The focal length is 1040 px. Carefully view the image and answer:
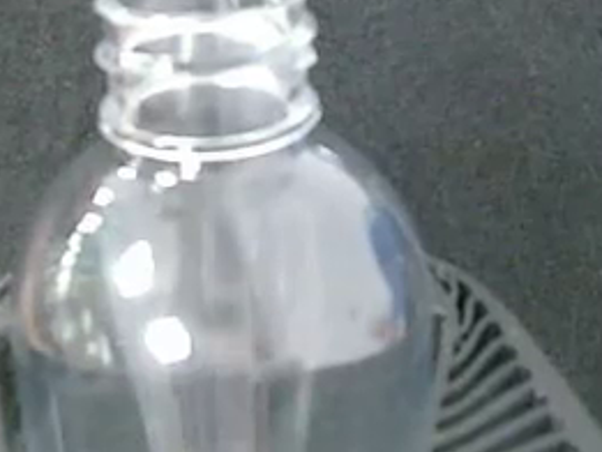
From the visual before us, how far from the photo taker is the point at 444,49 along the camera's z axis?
23.0cm

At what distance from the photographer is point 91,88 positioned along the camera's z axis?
225 millimetres

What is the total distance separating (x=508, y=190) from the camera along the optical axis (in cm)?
22.0

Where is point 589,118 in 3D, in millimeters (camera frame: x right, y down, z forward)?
(62, -23, 226)

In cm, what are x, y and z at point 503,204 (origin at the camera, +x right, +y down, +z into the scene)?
(4.2, -0.5, 21.9)

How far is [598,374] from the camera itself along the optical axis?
0.208m

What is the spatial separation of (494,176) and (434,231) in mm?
18

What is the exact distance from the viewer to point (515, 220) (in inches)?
8.58

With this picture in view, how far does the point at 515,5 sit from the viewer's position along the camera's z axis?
234 mm

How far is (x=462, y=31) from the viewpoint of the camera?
0.232m

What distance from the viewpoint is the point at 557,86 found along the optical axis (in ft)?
0.749

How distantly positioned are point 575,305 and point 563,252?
0.036ft

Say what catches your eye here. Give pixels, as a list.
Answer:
- open bottle (211, 107)
